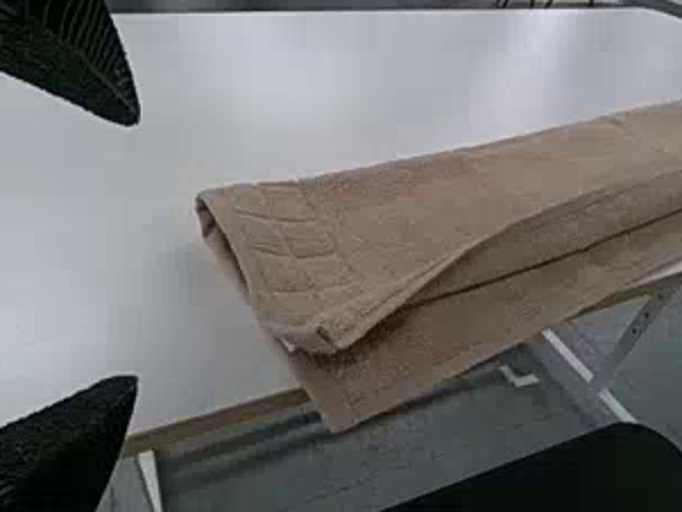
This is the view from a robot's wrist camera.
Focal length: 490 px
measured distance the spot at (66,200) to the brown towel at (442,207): 0.254 m
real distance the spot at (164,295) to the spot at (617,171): 0.367 m
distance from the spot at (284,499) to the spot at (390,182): 0.806 m
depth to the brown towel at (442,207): 0.347 m
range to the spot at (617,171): 0.407 m
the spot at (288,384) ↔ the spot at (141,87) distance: 0.353 m
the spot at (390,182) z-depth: 0.366 m
